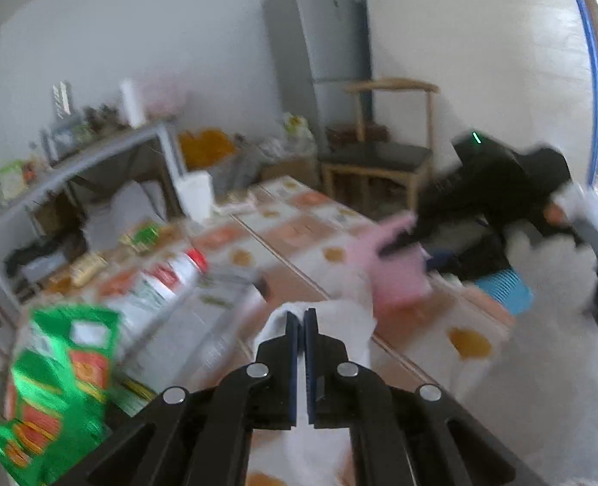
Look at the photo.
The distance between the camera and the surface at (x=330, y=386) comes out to 2.9 in.
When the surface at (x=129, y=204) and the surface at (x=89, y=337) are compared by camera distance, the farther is the surface at (x=129, y=204).
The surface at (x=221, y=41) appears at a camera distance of 63.4 in.
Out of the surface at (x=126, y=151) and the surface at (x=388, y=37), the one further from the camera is the surface at (x=126, y=151).
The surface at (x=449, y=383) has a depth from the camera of 6.3 in.
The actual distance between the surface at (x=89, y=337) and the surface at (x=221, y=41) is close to 90.5 in.
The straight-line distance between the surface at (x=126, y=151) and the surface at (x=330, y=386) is 80.1 in.
